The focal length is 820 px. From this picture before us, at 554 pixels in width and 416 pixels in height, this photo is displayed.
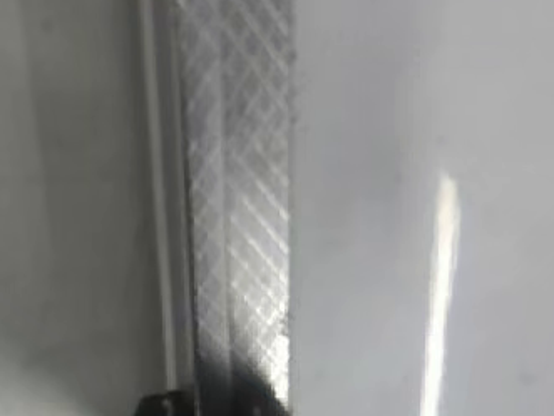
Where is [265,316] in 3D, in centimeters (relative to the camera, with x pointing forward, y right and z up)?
(11.7, -0.2, -1.5)

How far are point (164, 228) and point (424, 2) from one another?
47 mm

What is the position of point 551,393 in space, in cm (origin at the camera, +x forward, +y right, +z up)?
(16.0, 5.0, -3.5)

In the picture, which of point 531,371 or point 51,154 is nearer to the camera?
point 51,154

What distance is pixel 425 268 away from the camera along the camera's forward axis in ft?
0.447

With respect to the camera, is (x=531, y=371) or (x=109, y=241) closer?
(x=109, y=241)

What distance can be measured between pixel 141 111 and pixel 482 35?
0.051m

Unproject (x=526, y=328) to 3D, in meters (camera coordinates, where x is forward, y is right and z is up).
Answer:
(0.151, 0.043, -0.021)

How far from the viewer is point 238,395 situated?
0.118 metres

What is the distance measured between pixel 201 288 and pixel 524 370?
0.238 feet

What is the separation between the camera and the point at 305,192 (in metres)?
0.121

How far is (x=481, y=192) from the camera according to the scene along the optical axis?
0.135 metres

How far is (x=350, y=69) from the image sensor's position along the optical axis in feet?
0.382

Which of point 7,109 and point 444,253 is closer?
point 7,109

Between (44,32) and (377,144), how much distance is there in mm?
51

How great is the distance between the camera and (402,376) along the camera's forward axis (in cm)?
14.4

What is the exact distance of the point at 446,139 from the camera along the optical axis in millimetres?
128

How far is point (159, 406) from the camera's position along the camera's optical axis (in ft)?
0.380

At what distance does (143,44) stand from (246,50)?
0.013 m

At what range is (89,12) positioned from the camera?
0.317 ft
